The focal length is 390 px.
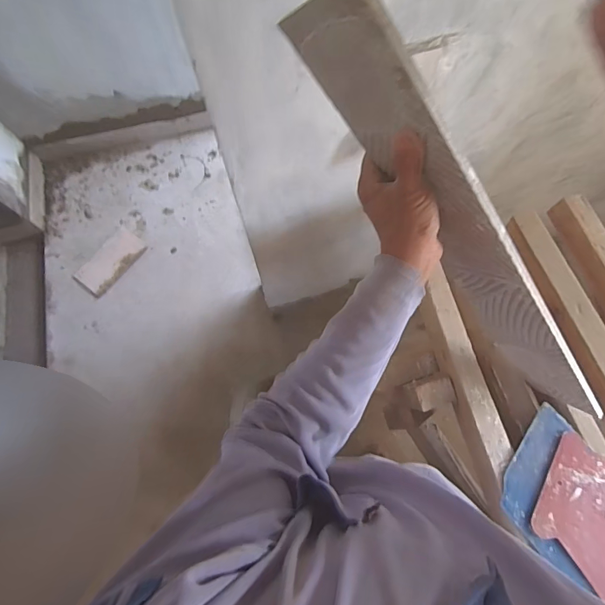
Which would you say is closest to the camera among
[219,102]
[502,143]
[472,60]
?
[219,102]

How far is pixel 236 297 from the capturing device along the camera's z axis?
4.648 feet

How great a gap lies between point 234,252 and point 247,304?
0.226 meters

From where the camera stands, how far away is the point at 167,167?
1591mm

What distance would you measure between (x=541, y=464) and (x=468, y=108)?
0.524 metres

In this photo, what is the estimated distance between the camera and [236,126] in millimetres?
472

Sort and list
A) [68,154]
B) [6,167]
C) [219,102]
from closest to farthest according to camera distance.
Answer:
[219,102], [6,167], [68,154]

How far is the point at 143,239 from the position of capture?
1.515m

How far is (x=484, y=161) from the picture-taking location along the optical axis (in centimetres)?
76.0

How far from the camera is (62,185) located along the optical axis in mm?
1557

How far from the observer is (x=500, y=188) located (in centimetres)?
96.7

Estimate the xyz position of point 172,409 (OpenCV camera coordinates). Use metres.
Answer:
(-0.423, 0.331, 1.348)

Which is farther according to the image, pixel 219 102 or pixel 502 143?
pixel 502 143

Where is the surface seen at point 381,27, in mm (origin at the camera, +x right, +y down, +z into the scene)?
(48, -169, 217)

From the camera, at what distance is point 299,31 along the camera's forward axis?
267 millimetres

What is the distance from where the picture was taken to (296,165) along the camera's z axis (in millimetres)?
593

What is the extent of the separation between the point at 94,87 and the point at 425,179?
1570mm

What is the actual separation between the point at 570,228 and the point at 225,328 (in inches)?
42.11

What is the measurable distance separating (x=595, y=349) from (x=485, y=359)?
0.157 meters

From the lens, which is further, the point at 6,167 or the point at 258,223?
the point at 6,167

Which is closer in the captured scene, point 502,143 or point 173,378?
point 502,143

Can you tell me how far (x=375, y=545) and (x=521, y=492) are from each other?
1.284 feet

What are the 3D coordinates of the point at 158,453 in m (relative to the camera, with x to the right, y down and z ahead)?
(-0.454, 0.458, 1.325)
